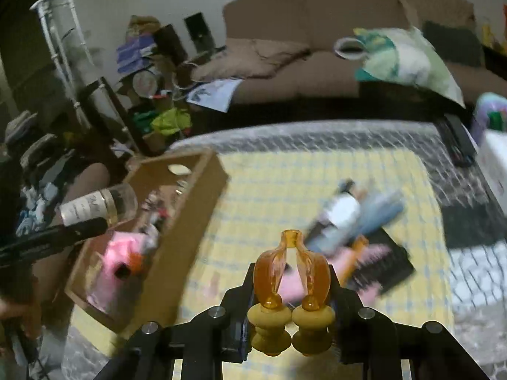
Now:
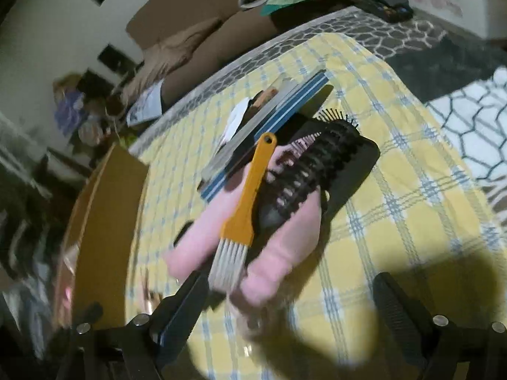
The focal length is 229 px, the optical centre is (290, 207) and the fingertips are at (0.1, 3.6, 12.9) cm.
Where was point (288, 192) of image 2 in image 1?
[363, 277]
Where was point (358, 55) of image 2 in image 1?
[424, 190]
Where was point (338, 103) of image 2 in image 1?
[403, 230]
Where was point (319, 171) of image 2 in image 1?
[382, 272]
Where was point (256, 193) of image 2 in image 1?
[349, 271]
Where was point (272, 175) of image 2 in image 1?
[359, 265]
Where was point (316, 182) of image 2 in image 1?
[378, 277]
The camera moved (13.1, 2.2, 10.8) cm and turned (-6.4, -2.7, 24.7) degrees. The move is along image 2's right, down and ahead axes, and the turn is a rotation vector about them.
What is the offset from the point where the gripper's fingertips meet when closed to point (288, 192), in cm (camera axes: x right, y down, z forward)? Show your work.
Same point in image 1: (363, 277)
Lens distortion: too large to triangulate
Depth ≈ 16.4 cm
Right of the camera = (x - centre x) * depth / focal length = (288 - 290) * 16.4 / 229 = -0.1 cm
Down from the camera = (y - centre y) * depth / focal length = (192 - 207) * 16.4 / 229 = -1.1 cm
From the fingertips = (right, down, depth) - fingertips = (-0.1, -1.1, 16.4) - (0.1, 3.6, 12.9) = (-0.2, -4.7, 3.5) cm
Between the fingers? no
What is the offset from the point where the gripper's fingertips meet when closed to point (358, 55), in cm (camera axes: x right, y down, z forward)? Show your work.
Same point in image 1: (424, 190)
Lens distortion: too large to triangulate
Depth ≈ 23.2 cm
Right of the camera ≈ 8.6 cm
Down from the camera ≈ -19.2 cm
From the fingertips = (right, down, depth) - fingertips = (8.6, -19.2, 23.2) - (0.1, 3.6, 12.9) = (8.5, -22.8, 10.3) cm
Between the fingers? no
